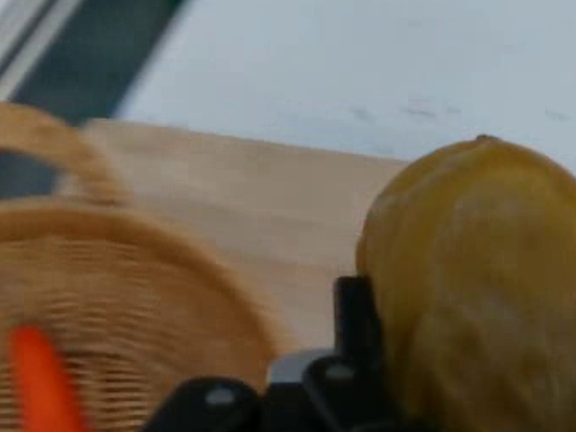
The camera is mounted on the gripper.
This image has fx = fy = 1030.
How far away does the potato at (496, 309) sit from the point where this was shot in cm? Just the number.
15.5

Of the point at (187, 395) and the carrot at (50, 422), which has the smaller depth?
point at (187, 395)

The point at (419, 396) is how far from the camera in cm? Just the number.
15.7

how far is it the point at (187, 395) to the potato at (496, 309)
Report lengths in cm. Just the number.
4.9

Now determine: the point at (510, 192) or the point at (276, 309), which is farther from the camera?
point at (276, 309)

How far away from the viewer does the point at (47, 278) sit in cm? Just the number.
50.5

